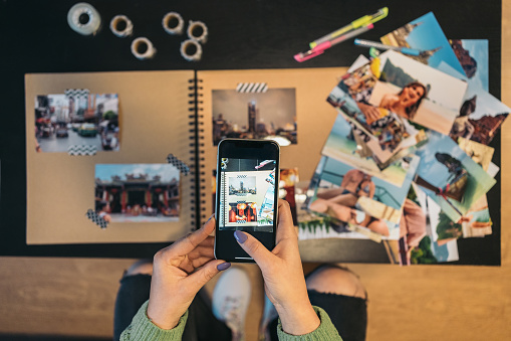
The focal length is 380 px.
<question>Which is farther from the spot the photo was taken from, the temple photograph seen at (138, 192) or the smartphone seen at (246, 195)?
A: the temple photograph
B: the smartphone</question>
<answer>A</answer>
<question>Estimate depth: the black and white striped tape seen at (252, 88).
A: 366 mm
B: 606 mm
C: 1006 mm</question>
<answer>B</answer>
<question>Can you tell how far the printed photograph seen at (372, 118) is from the camera?
A: 427 mm
B: 604 mm</question>
<answer>B</answer>
<question>What depth does the camera see pixel (334, 109) at?
A: 333 mm
B: 608 mm</question>
<answer>B</answer>
